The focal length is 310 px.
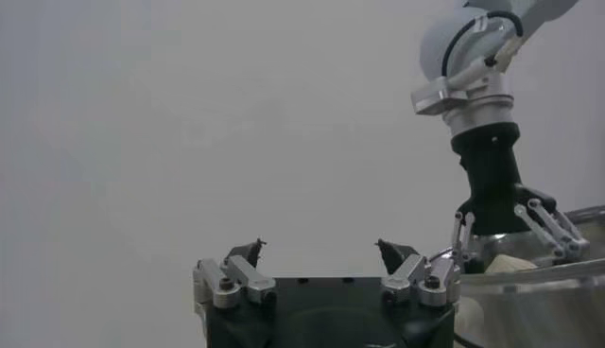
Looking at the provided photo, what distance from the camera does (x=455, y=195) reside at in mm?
696

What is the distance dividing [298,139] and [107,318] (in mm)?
487

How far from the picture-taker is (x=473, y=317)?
0.295 metres

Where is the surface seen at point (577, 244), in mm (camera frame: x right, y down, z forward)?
(242, 61, 272)

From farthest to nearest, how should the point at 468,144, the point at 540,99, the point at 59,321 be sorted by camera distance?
1. the point at 540,99
2. the point at 59,321
3. the point at 468,144

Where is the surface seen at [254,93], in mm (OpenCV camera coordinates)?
(-102, -169, 642)

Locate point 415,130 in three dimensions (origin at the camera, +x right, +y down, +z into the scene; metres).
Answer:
(0.251, -0.102, 0.699)

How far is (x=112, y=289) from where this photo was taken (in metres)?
0.563

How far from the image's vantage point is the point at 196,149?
61.4 cm

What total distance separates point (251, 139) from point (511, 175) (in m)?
0.453

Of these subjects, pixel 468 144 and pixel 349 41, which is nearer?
pixel 468 144

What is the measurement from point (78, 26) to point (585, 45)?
1.192 metres

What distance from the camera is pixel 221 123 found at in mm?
626

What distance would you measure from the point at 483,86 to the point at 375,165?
355 mm

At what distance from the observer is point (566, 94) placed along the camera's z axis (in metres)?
0.775

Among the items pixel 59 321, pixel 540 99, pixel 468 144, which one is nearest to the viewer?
pixel 468 144

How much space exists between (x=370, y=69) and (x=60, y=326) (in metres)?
0.778

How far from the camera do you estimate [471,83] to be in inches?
13.01

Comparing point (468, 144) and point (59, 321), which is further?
point (59, 321)

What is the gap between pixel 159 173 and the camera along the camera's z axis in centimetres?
59.9

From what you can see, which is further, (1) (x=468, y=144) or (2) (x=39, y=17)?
(2) (x=39, y=17)

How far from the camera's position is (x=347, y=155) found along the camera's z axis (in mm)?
666

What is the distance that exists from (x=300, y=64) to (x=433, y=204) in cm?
42.2
